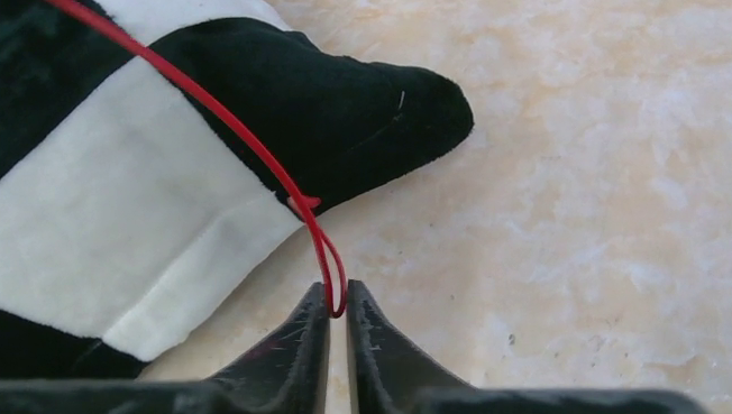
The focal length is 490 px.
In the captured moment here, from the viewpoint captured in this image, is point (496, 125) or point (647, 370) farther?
point (496, 125)

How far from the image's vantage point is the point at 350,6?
479 mm

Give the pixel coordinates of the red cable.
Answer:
(326, 256)

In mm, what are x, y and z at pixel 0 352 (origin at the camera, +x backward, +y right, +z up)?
(-261, -206, -82)

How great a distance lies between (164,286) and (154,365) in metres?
0.103

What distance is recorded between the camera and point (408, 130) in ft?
0.962

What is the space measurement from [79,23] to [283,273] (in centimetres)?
20.3

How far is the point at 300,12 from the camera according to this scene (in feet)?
1.636

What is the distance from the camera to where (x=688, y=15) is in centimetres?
36.0

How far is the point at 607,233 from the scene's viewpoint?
0.996ft

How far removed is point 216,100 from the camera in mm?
252

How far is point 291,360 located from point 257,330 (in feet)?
0.896

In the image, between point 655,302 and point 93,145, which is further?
point 655,302

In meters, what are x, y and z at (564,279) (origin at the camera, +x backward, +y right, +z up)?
(-0.298, 0.121, -0.045)

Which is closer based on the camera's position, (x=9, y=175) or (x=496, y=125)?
(x=9, y=175)

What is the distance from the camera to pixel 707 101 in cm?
32.5

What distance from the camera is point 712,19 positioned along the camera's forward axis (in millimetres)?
353

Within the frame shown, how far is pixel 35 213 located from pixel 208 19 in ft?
0.461
